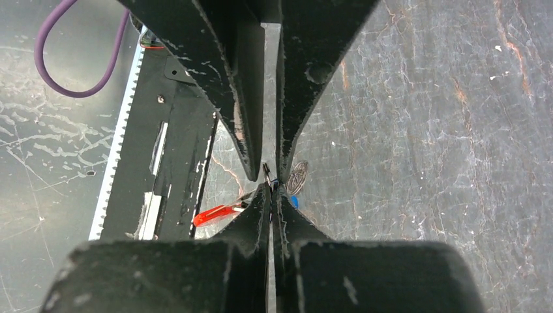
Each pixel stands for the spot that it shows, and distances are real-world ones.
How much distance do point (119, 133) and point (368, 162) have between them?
338 mm

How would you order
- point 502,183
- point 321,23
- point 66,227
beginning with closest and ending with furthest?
point 321,23 < point 66,227 < point 502,183

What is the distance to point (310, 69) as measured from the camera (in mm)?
83

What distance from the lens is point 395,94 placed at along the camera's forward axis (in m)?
0.398

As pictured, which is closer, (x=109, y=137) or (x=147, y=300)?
(x=147, y=300)

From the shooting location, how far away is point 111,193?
14.38 inches

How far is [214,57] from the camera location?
3.24 inches

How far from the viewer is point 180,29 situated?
72 millimetres

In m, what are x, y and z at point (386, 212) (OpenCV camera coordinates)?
(0.151, 0.075, 0.381)

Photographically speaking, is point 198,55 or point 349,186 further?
point 349,186

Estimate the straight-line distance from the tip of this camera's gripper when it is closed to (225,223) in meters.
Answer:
0.237

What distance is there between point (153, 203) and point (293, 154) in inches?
11.67

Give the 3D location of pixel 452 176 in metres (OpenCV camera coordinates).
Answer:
(0.247, 0.026, 0.390)

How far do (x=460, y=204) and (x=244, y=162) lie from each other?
0.372 metres

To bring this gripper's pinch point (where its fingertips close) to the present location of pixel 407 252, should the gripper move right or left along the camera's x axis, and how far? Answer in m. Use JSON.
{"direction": "right", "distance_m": 0.017}

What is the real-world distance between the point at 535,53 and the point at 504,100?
0.291ft

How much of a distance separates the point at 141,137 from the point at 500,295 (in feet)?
1.723

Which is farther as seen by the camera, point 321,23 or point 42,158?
point 42,158

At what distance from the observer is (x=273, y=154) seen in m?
0.380

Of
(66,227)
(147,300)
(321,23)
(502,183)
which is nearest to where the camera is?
(147,300)

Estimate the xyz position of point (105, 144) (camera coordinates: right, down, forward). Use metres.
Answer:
(-0.224, -0.017, 0.371)

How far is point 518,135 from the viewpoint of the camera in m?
0.400

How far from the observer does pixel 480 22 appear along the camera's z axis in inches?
16.33

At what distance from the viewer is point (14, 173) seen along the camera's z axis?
362 millimetres

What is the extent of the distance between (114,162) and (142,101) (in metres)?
0.089

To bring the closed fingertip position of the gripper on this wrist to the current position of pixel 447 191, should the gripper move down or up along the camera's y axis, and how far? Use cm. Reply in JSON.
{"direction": "down", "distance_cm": 3.0}

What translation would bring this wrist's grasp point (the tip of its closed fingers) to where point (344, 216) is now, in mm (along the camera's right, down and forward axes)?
(95, 63, 228)
